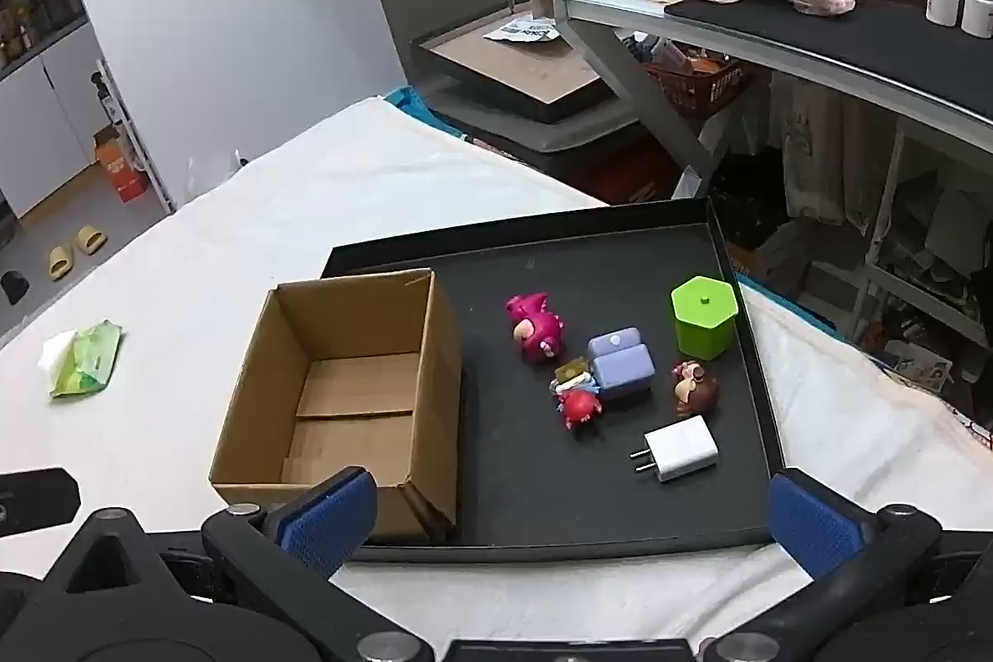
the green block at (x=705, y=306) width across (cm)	5
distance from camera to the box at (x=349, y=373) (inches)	20
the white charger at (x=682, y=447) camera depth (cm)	42
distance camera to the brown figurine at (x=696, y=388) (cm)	44
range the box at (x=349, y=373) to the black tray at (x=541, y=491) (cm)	21
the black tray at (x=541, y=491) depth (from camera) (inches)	17
